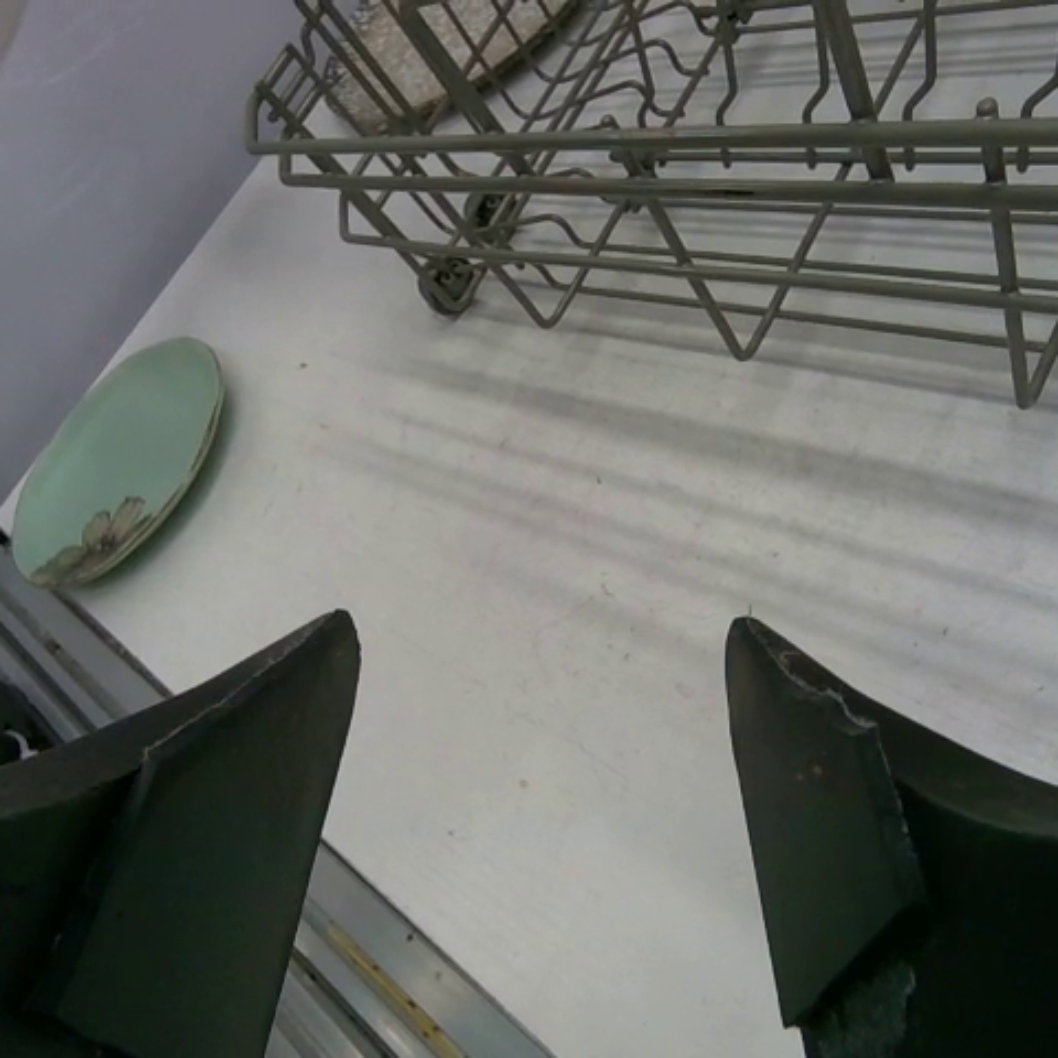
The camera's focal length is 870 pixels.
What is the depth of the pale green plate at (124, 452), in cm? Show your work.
Actual size ≈ 19.5 cm
Edge pixels: (35, 582), (206, 346)
Size in pixels = √((206 - 35)² + (582 - 346)²) = 291 px
Distance from the camera = focal length × actual size / size in pixels = 870 × 19.5 / 291 = 58.3 cm
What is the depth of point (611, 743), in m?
0.340
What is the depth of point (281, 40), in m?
0.773
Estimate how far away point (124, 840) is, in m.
0.074
